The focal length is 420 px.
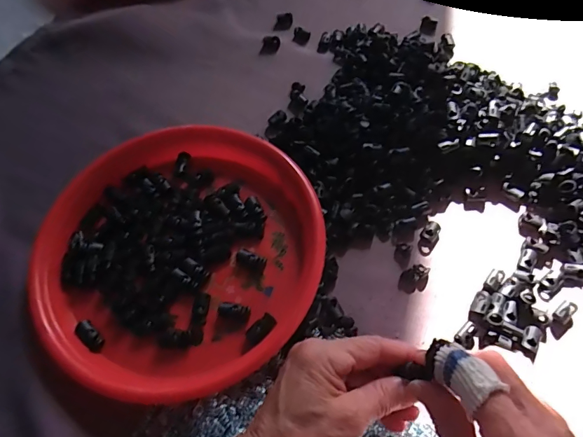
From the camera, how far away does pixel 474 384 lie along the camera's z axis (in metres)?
0.207

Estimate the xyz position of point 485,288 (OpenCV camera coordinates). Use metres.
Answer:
(0.169, 0.061, 0.360)

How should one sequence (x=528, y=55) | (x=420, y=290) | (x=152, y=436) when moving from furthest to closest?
(x=528, y=55)
(x=420, y=290)
(x=152, y=436)

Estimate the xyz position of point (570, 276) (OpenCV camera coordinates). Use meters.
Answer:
(0.244, 0.051, 0.360)

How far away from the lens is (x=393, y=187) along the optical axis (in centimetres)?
40.4

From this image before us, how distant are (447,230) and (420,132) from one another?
9.9 cm

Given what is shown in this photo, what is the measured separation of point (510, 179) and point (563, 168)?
4.6 centimetres

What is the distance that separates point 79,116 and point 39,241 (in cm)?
16.2

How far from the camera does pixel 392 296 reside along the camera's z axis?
14.63 inches

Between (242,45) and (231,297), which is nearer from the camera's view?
(231,297)

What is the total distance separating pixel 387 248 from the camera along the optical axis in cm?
39.1

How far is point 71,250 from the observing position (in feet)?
1.293

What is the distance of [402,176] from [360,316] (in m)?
0.141

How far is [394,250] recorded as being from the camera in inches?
15.34

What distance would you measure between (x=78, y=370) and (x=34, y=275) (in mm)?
98

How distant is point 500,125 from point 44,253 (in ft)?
1.460

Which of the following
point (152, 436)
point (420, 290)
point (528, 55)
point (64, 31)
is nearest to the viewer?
point (152, 436)

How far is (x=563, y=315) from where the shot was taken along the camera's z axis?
346 mm

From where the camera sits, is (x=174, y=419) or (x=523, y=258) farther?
(x=523, y=258)

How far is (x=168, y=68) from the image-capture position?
516mm

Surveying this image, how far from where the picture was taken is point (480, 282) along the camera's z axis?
0.365 meters

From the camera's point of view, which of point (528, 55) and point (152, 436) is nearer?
point (152, 436)

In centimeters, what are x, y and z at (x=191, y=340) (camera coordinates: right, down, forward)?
(-8.6, 10.5, 36.2)
